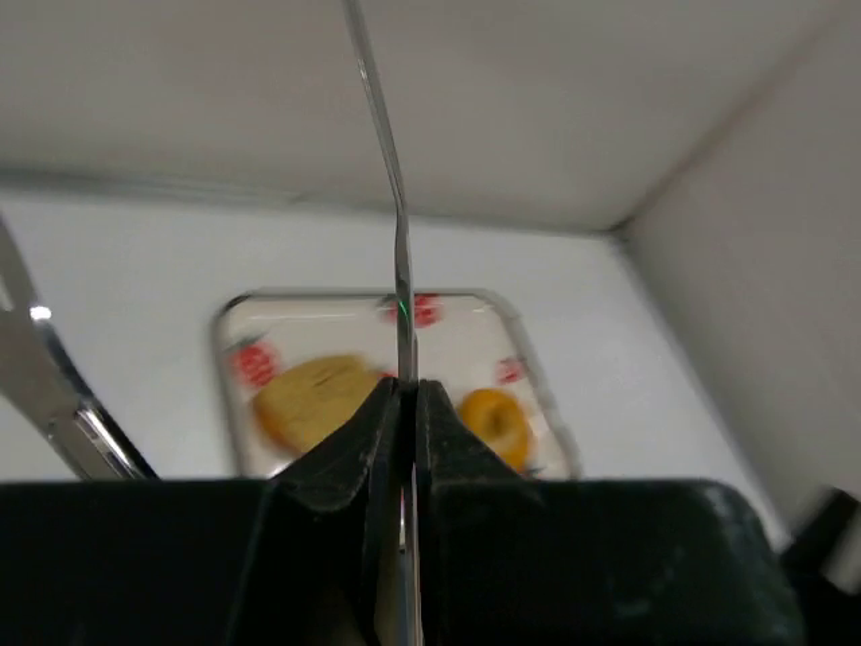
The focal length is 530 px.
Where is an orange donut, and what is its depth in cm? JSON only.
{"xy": [491, 413], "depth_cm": 53.9}
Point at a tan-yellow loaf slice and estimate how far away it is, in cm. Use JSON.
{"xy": [312, 397], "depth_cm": 46.9}
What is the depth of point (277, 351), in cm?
50.4
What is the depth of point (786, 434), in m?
0.758
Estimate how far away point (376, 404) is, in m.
0.117
